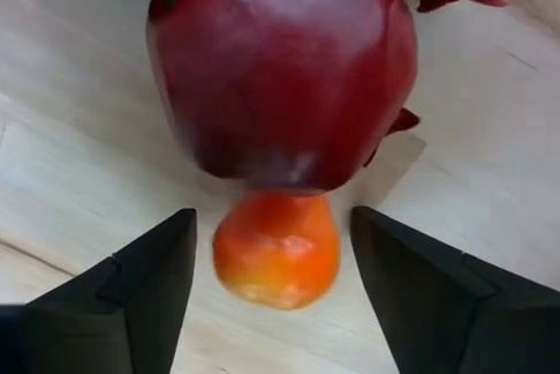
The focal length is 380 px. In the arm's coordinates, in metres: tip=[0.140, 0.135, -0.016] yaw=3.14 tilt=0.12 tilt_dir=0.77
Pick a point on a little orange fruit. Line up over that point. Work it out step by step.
Little orange fruit: at (277, 251)
Where the gripper would land: (282, 228)
Gap right in the picture ≈ -0.001 m
Gap up in the picture ≈ 0.003 m
Picture right, in the arm's axes = (cos(yaw), sin(yaw)) = (cos(3.14), sin(3.14)) = (-1.000, 0.002)
Picture up, in the arm's axes = (-sin(yaw), cos(yaw)) = (-0.002, -1.000)
Move = gap right * picture right + gap up * picture up = -0.001 * (-1.000, 0.002) + 0.003 * (-0.002, -1.000) = (0.001, -0.003) m
Target = tip + move = (0.140, 0.135) + (0.001, -0.003) = (0.141, 0.132) m
Distance to move = sqrt(0.001^2 + (-0.003)^2) = 0.003 m
Lined up before the move (within 0.02 m)? 0.003 < 0.02, so yes
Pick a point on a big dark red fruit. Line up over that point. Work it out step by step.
Big dark red fruit: at (281, 68)
Where the gripper would land: (282, 228)
Gap right in the picture ≈ -0.002 m
Gap up in the picture ≈ 0.053 m
Picture right, in the arm's axes = (cos(yaw), sin(yaw)) = (cos(3.14), sin(3.14)) = (-1.000, 0.002)
Picture up, in the arm's axes = (-sin(yaw), cos(yaw)) = (-0.002, -1.000)
Move = gap right * picture right + gap up * picture up = -0.002 * (-1.000, 0.002) + 0.053 * (-0.002, -1.000) = (0.002, -0.053) m
Target = tip + move = (0.140, 0.135) + (0.002, -0.053) = (0.142, 0.082) m
Distance to move = sqrt(0.002^2 + (-0.053)^2) = 0.053 m
Lined up before the move (within 0.02 m)? 0.053 >= 0.02, so no
